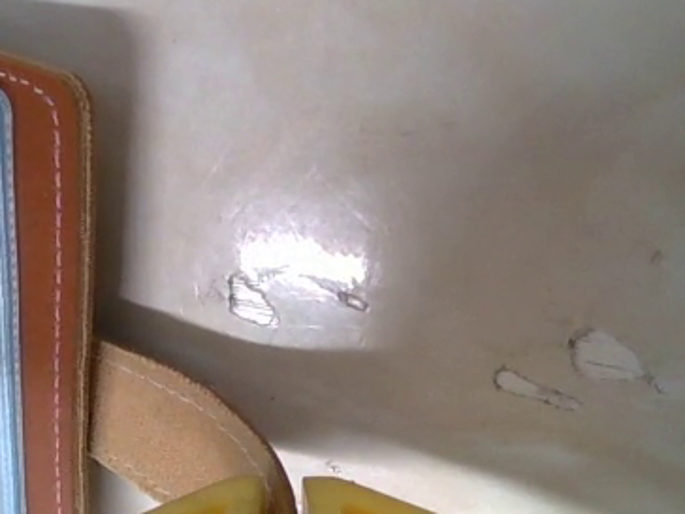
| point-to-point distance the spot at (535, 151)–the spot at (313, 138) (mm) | 27 |
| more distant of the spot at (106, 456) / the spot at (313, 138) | spot at (106, 456) |
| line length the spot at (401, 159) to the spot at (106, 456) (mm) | 74 |
